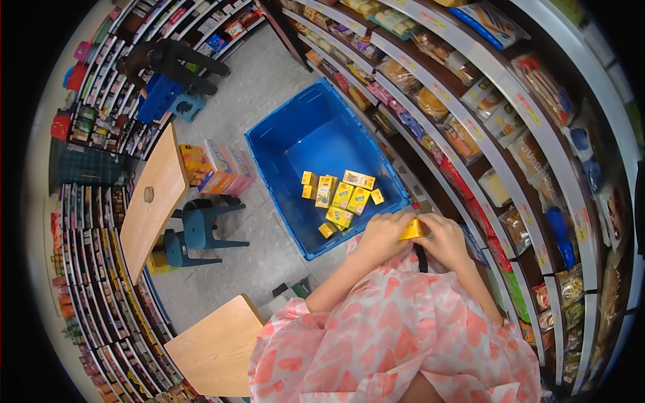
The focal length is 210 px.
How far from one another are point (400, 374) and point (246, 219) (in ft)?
5.906

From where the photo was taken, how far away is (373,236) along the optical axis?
0.371 m

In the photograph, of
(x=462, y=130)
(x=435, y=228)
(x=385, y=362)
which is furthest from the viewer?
(x=462, y=130)

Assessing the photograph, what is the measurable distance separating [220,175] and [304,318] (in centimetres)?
134.5

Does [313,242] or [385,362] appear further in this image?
[313,242]

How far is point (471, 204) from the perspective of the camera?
0.780 metres

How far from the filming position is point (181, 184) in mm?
941

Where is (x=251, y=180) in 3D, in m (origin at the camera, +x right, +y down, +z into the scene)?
(-0.772, -0.245, 1.703)

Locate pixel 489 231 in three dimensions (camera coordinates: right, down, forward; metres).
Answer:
(0.662, 0.102, 0.724)

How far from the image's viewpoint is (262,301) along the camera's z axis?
1.644m

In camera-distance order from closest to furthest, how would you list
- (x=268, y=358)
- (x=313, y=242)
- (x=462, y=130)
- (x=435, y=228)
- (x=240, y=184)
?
(x=268, y=358), (x=435, y=228), (x=462, y=130), (x=313, y=242), (x=240, y=184)

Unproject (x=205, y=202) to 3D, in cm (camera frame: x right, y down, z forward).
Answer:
(-128.0, -5.5, 169.6)

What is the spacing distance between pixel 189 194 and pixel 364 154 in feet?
7.443

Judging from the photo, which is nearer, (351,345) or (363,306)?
(351,345)

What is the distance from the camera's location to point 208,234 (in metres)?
1.291

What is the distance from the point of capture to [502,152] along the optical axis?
364 millimetres

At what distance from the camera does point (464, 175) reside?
0.614 m

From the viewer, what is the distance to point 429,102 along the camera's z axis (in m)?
0.595

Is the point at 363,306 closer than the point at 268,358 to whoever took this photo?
No

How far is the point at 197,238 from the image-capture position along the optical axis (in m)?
1.289

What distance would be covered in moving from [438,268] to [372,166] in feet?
1.771

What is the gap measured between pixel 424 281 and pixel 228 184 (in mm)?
1615

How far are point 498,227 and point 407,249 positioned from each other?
1.330 ft
